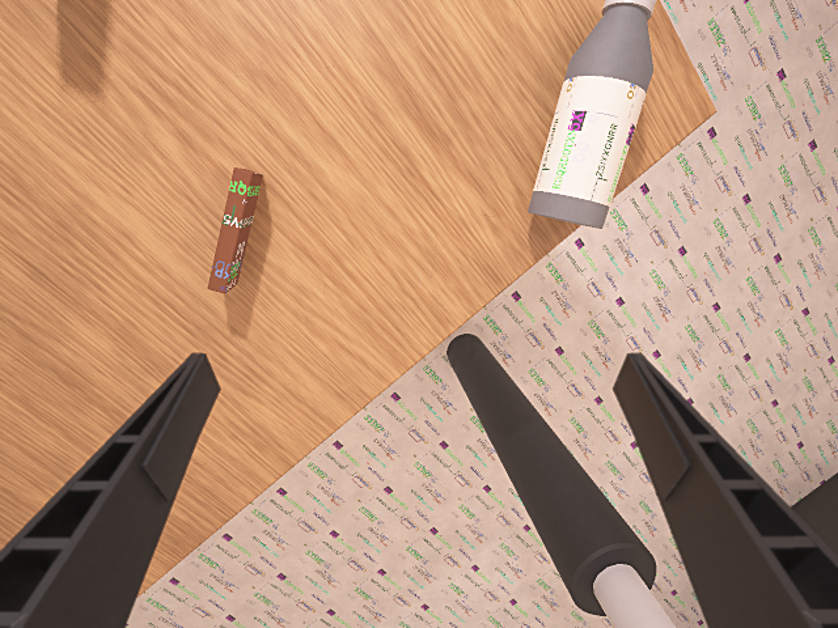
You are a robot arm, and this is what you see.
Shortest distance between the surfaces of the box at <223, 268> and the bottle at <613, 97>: 0.184 m
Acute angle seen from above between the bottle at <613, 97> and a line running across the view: 77°
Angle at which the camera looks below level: 72°
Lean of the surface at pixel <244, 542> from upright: 90°
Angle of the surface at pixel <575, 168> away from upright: 58°
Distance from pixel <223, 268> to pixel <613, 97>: 0.266 m
